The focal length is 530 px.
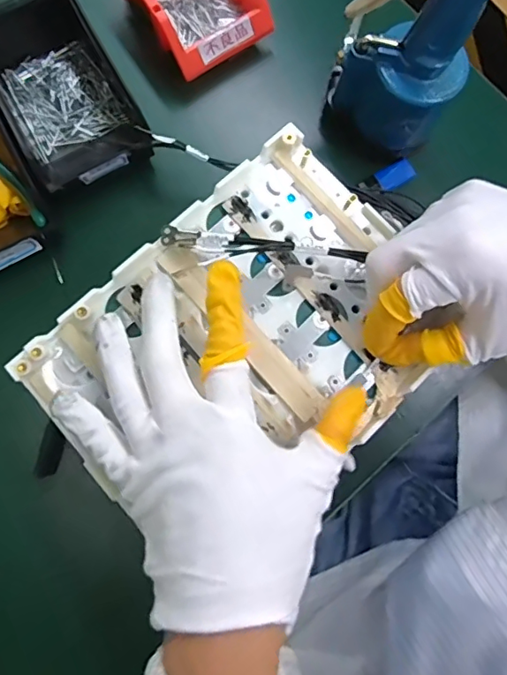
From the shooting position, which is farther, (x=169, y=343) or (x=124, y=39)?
(x=124, y=39)

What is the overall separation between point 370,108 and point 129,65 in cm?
24.6

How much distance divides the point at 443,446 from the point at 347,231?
25.6 cm

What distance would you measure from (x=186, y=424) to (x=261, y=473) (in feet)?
0.14

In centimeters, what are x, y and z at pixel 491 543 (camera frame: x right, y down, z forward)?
(15.1, 12.6, 36.9)

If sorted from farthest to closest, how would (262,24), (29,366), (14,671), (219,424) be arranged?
(14,671) > (262,24) > (29,366) > (219,424)

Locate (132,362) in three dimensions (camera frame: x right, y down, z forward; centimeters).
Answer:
(-6.7, 1.2, 29.7)

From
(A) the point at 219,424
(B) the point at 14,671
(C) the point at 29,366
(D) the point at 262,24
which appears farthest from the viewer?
(B) the point at 14,671

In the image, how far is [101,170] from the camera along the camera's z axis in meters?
0.45

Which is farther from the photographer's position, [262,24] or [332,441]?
[262,24]

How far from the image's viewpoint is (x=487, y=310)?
0.28 metres

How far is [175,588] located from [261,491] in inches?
2.26

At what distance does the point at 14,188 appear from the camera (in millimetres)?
449

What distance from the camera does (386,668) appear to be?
36.6 centimetres

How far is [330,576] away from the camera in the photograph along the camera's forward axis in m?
0.48

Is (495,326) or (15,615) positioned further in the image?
(15,615)

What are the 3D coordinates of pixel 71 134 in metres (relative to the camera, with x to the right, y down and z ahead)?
(-0.179, -0.199, 0.484)

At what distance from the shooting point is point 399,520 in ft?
1.54

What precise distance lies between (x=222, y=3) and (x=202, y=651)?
1.705ft

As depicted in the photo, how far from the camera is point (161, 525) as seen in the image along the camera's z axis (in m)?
0.28

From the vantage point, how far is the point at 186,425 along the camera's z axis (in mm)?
273

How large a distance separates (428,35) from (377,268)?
193 millimetres

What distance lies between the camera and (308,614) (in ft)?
1.54
